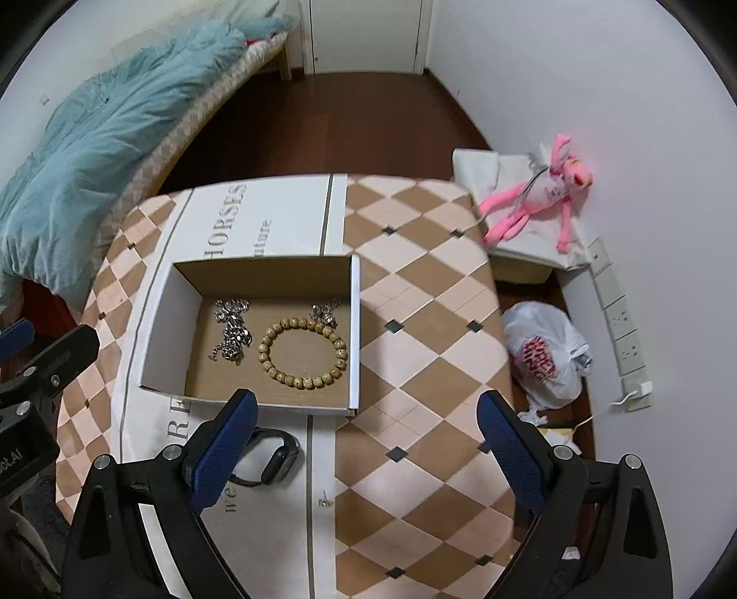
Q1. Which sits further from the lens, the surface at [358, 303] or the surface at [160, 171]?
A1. the surface at [160, 171]

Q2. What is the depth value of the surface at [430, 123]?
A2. 125 cm

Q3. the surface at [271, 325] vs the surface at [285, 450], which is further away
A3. the surface at [271, 325]

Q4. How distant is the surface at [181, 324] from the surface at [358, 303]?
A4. 18 cm

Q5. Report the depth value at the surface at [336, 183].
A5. 36 cm

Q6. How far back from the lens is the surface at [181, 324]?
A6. 24 cm

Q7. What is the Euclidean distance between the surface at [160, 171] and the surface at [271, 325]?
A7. 56 cm

